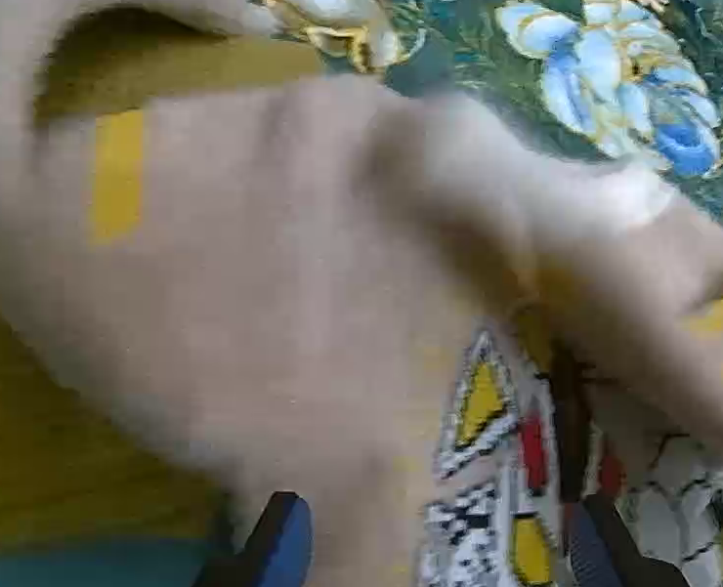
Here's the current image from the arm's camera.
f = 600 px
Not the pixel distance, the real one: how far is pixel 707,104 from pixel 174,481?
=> Around 47.4 cm.
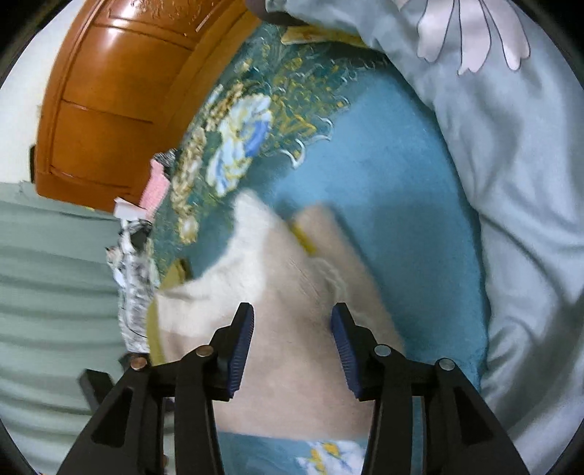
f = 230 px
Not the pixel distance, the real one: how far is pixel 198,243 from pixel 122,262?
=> Around 70.0 cm.
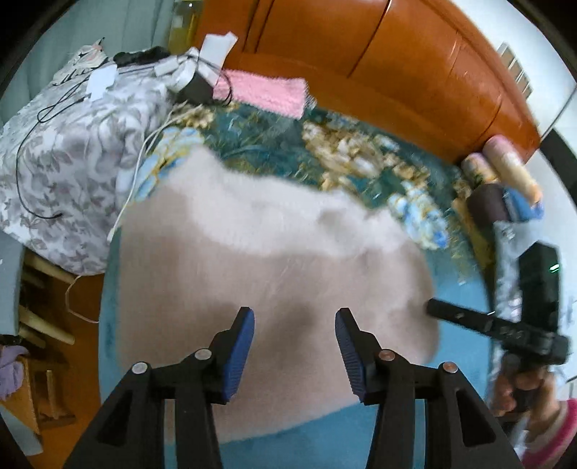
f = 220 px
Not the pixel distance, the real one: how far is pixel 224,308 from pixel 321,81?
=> Around 62.3 cm.
